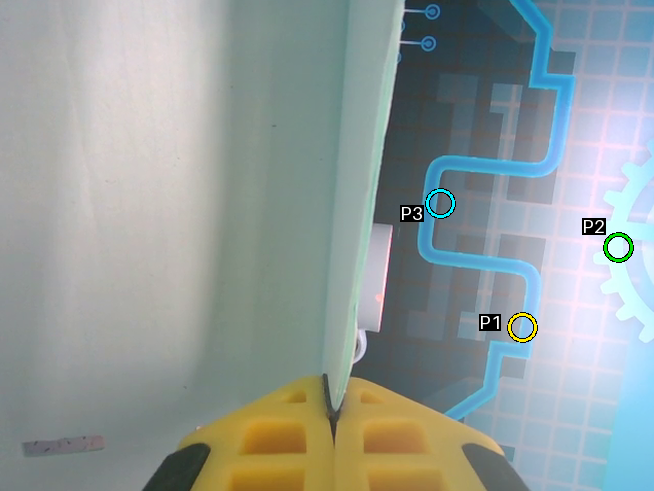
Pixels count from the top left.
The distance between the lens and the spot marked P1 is 487 mm.
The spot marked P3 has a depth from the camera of 493 mm.
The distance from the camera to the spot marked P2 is 467 mm.
